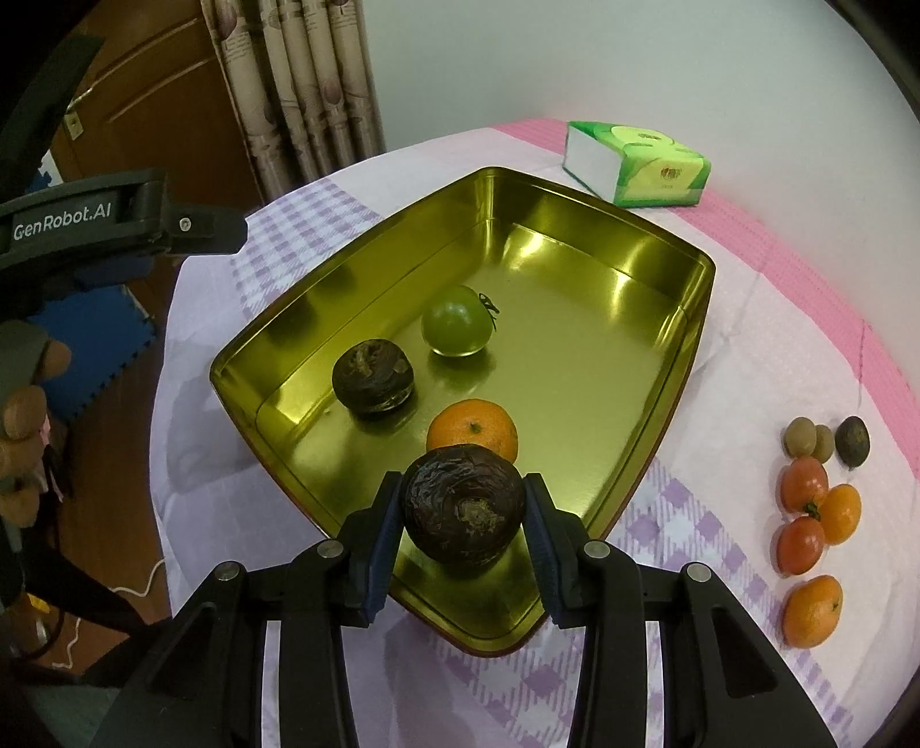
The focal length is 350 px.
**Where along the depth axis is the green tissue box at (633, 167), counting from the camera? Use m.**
0.239m

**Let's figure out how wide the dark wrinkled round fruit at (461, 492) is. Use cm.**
3.7cm

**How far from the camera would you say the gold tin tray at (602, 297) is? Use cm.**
21.1cm

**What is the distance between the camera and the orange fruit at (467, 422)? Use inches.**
5.5in

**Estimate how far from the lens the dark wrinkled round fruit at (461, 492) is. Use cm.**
10.1cm

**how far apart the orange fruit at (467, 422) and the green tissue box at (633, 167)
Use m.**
0.275m

